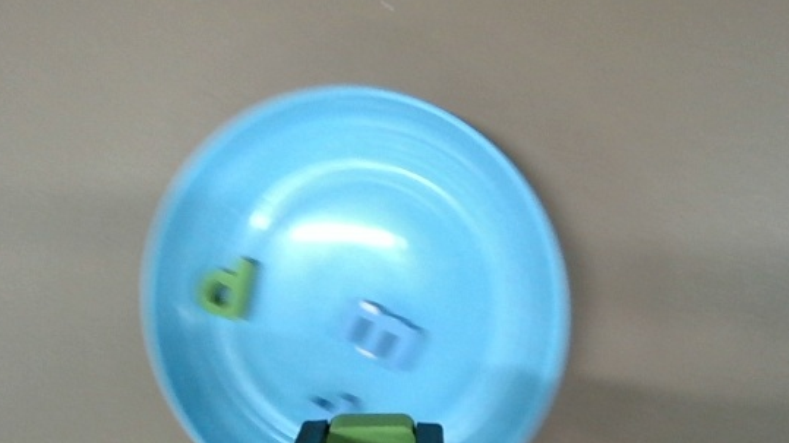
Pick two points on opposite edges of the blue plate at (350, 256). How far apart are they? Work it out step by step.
Physical span ≈ 20.0 cm
Edge pixels: (142, 280), (567, 285)
Span in pixels = √((567 - 142)² + (285 - 280)²) = 425 px
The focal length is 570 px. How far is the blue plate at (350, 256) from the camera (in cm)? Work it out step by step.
Depth = focal length × physical span / span in pixels = 570 × 20.0 / 425 = 26.8 cm
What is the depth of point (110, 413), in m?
0.317
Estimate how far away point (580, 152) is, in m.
0.259
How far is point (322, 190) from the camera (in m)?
0.279
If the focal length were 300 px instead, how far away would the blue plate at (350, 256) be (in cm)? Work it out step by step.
Depth = focal length × physical span / span in pixels = 300 × 20.0 / 425 = 14.1 cm
